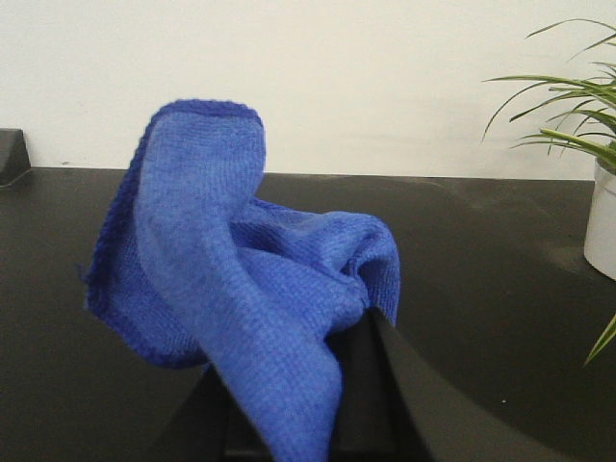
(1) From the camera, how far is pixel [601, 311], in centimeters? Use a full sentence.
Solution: The camera sees pixel [601, 311] at a depth of 55.1 cm.
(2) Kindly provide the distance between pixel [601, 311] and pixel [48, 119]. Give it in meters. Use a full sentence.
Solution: Pixel [601, 311] and pixel [48, 119] are 0.861 m apart.
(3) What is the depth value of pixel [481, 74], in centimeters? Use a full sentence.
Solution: From the lens, pixel [481, 74] is about 83.3 cm away.
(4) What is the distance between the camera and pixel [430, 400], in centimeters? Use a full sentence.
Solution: In this image, the depth of pixel [430, 400] is roughly 7.7 cm.
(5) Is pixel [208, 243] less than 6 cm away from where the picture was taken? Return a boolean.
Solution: False
